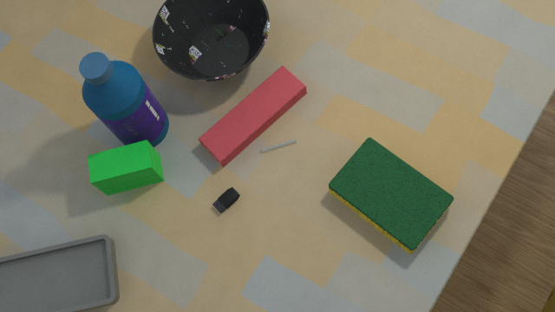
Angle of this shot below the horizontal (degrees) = 68°
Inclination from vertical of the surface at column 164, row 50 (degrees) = 26°
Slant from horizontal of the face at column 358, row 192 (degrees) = 0°
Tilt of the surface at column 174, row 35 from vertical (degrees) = 32°
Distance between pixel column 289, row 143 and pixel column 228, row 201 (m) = 0.098 m
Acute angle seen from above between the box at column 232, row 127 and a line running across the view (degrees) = 43°
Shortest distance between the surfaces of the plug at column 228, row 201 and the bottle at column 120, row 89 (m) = 0.105 m
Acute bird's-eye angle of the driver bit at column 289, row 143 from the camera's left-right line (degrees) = 16°
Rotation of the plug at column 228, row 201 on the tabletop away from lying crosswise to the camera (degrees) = 43°
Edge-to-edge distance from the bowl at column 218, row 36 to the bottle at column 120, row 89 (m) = 0.033 m
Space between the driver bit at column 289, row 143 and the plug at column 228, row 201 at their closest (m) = 0.054 m
